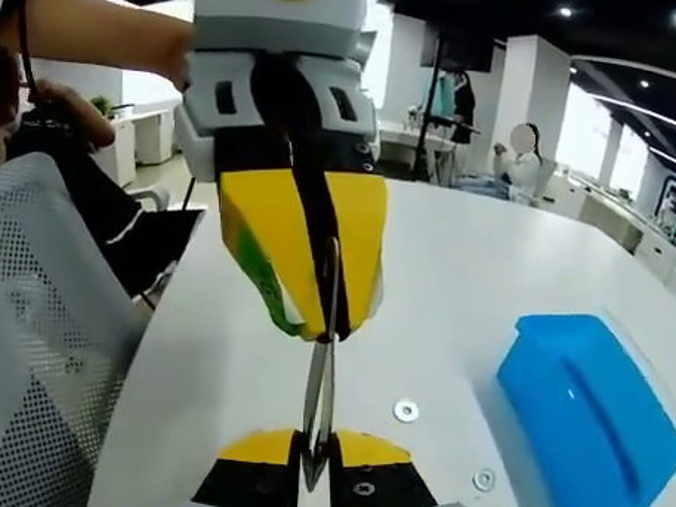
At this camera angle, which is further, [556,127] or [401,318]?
[556,127]

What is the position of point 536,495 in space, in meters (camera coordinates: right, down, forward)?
(0.128, 0.143, 0.119)

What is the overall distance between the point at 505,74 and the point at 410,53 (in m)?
1.38

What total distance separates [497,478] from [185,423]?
0.19 metres

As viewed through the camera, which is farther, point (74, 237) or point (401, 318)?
point (401, 318)

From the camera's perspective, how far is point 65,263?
149 millimetres

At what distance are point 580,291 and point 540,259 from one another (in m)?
0.09

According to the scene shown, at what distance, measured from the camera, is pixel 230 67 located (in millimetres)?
107

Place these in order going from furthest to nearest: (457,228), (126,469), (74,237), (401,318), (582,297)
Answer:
(457,228) > (582,297) > (401,318) > (74,237) > (126,469)

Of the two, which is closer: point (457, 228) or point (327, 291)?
point (327, 291)

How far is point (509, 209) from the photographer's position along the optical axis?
0.68 m

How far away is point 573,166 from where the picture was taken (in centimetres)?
381.6

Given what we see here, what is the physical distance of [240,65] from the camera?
109mm

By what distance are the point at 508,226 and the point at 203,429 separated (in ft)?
1.96

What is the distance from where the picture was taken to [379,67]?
12.038ft

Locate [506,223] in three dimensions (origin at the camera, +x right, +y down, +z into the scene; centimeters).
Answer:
(33.8, -6.7, 56.3)

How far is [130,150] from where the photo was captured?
2730 millimetres

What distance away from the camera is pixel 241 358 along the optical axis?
0.643ft

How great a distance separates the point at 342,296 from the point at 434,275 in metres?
0.28

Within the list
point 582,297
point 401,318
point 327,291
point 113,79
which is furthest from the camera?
point 113,79

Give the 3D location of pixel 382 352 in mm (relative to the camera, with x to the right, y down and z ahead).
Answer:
(33, 72, 221)

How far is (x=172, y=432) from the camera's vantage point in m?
0.14

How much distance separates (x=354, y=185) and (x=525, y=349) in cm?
17.5
